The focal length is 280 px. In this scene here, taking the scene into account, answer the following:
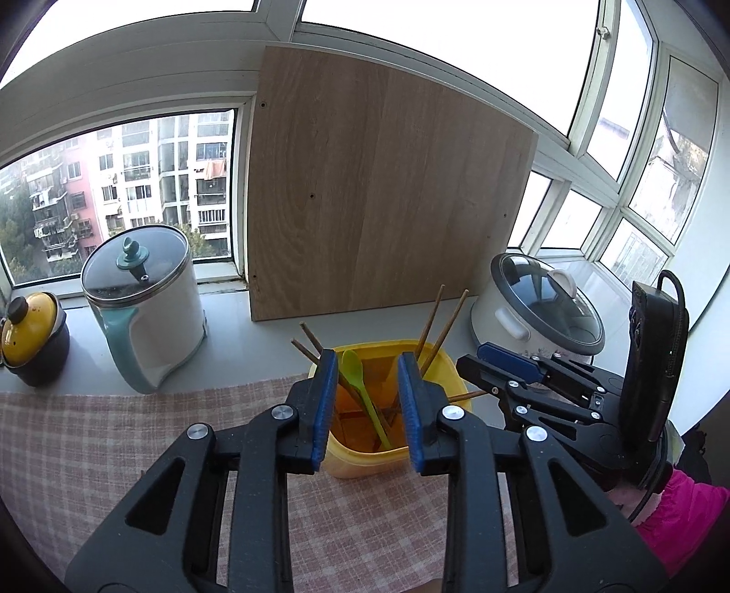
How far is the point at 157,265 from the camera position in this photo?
0.888ft

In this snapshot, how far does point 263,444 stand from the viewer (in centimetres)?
6.6

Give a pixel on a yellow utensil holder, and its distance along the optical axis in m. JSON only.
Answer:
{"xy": [365, 463], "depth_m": 0.185}

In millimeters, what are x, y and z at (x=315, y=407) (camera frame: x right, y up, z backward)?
(-17, -39, -86)

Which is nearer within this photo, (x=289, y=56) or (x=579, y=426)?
(x=579, y=426)

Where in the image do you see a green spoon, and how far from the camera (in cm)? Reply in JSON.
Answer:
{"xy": [354, 372], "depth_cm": 26.5}

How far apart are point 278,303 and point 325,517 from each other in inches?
12.79

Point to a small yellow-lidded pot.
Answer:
(32, 329)

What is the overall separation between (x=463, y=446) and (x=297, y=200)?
1.190ft

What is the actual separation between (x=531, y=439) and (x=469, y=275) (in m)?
0.567

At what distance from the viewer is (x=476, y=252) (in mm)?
567

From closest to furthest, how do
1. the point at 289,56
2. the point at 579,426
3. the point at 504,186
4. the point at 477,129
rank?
1. the point at 579,426
2. the point at 289,56
3. the point at 477,129
4. the point at 504,186

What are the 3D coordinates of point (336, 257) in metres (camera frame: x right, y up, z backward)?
(-0.046, 0.049, -0.439)

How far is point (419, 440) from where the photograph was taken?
7.4 centimetres

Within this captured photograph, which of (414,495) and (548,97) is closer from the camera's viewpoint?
(414,495)

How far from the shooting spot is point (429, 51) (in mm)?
380

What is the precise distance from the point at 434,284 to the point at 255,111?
1.478ft

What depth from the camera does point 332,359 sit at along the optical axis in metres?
0.115

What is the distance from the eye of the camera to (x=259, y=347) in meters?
0.403

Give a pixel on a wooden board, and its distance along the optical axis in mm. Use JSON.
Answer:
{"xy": [383, 192], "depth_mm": 410}

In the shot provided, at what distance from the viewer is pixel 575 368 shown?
0.545 feet
